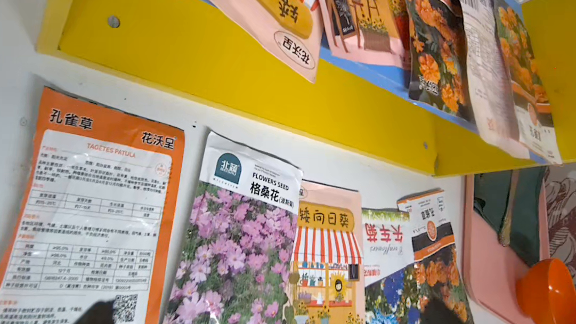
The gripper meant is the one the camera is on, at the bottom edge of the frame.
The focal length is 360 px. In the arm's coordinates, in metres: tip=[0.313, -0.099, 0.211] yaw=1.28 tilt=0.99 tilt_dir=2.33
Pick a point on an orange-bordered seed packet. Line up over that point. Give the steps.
Orange-bordered seed packet: at (88, 252)
Where the gripper would land: (94, 272)
Error right in the image ≈ -0.006 m
Error up in the image ≈ 0.012 m
Image right, in the arm's axes = (cos(yaw), sin(yaw)) = (cos(1.28), sin(1.28)) = (0.287, 0.958)
Image up, in the arm's axes = (-sin(yaw), cos(yaw)) = (-0.958, 0.287)
Move = error right · image right + error up · image up = -0.006 · (0.287, 0.958) + 0.012 · (-0.958, 0.287) = (-0.013, -0.002) m
Target = tip + move = (0.313, -0.099) + (-0.013, -0.002) = (0.300, -0.101) m
Length of the move = √((-0.013)² + (-0.002)²) = 0.013 m
Lined up before moving (within 0.02 m)? 0.013 < 0.02, so yes
